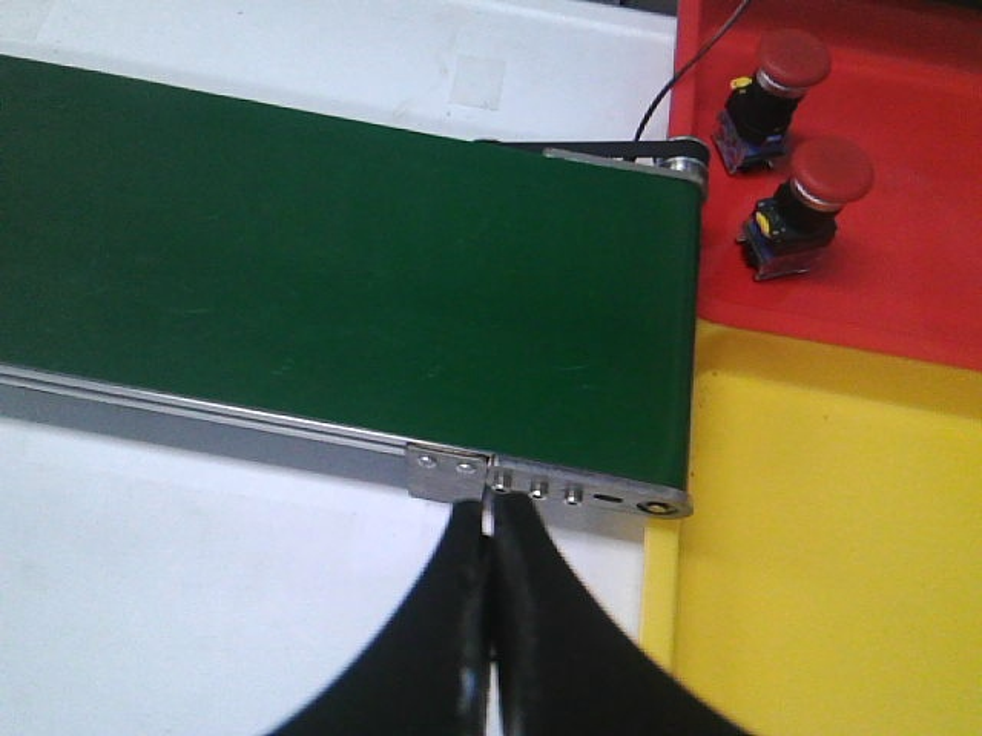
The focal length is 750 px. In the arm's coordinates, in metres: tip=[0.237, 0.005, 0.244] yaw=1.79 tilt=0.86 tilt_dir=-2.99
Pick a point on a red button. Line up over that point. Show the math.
Red button: at (792, 57)
Spot straight below the gripper: (464, 690)
Error right in the image ≈ 0.164 m
Error up in the image ≈ 0.285 m
Image right, in the arm's axes = (cos(yaw), sin(yaw)) = (cos(1.79), sin(1.79)) = (-0.217, 0.976)
Image up, in the arm's axes = (-sin(yaw), cos(yaw)) = (-0.976, -0.217)
Move = error right × image right + error up × image up = 0.164 × (-0.217, 0.976) + 0.285 × (-0.976, -0.217) = (-0.314, 0.098) m
Goal = tip + move = (0.237, 0.005) + (-0.314, 0.098) = (-0.077, 0.103) m
Length of the move = √((-0.314)² + 0.098²) = 0.329 m
Already lined up (within 0.02 m)? 0.329 ≥ 0.02, so no
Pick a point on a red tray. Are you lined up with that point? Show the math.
Red tray: at (895, 290)
Spot straight below the gripper: (464, 690)
Error right in the image ≈ 0.237 m
Error up in the image ≈ 0.199 m
Image right, in the arm's axes = (cos(yaw), sin(yaw)) = (cos(1.79), sin(1.79)) = (-0.217, 0.976)
Image up, in the arm's axes = (-sin(yaw), cos(yaw)) = (-0.976, -0.217)
Move = error right × image right + error up × image up = 0.237 × (-0.217, 0.976) + 0.199 × (-0.976, -0.217) = (-0.246, 0.188) m
Goal = tip + move = (0.237, 0.005) + (-0.246, 0.188) = (-0.009, 0.193) m
Length of the move = √((-0.246)² + 0.188²) = 0.310 m
Lined up (within 0.02 m)? 0.310 ≥ 0.02, so no
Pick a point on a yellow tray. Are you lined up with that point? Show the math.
Yellow tray: at (823, 612)
Spot straight below the gripper: (464, 690)
Error right in the image ≈ 0.160 m
Error up in the image ≈ 0.030 m
Image right, in the arm's axes = (cos(yaw), sin(yaw)) = (cos(1.79), sin(1.79)) = (-0.217, 0.976)
Image up, in the arm's axes = (-sin(yaw), cos(yaw)) = (-0.976, -0.217)
Move = error right × image right + error up × image up = 0.160 × (-0.217, 0.976) + 0.030 × (-0.976, -0.217) = (-0.064, 0.150) m
Goal = tip + move = (0.237, 0.005) + (-0.064, 0.150) = (0.173, 0.155) m
Length of the move = √((-0.064)² + 0.150²) = 0.163 m
Lined up (within 0.02 m)? 0.163 ≥ 0.02, so no
